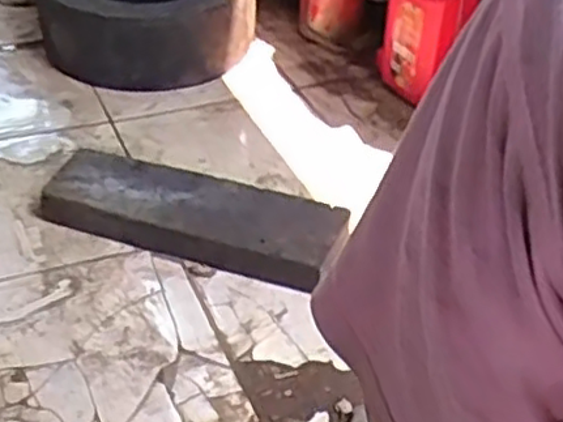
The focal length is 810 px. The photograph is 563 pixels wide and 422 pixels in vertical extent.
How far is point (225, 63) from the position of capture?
5.597 ft

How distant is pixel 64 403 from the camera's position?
1.031 m

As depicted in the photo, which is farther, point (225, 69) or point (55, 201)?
point (225, 69)

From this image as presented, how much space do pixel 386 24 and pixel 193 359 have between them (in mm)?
914

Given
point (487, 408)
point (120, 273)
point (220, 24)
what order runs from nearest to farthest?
1. point (487, 408)
2. point (120, 273)
3. point (220, 24)

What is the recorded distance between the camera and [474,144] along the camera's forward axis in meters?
0.286

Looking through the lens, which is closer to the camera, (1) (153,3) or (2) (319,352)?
(2) (319,352)

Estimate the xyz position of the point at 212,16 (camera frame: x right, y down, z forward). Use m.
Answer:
(-0.137, -0.380, 1.609)

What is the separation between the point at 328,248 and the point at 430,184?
0.953 m

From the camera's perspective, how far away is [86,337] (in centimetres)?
112.8

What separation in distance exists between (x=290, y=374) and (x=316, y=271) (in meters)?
0.195

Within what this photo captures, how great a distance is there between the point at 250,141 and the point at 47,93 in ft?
1.364

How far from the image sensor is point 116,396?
3.460ft

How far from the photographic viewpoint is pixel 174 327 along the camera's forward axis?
1163 mm

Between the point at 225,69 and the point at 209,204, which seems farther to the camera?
the point at 225,69

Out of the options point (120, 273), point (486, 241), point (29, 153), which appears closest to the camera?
point (486, 241)

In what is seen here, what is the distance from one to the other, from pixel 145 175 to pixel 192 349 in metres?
0.328

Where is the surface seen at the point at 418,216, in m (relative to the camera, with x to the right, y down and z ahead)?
(0.055, 0.002, 0.330)

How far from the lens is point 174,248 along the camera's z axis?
1.256 m

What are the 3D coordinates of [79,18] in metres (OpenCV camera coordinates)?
(-0.379, -0.358, 1.522)

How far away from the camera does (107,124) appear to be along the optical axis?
61.73 inches

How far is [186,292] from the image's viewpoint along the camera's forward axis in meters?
1.250

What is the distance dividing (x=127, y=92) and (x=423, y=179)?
136.7 cm
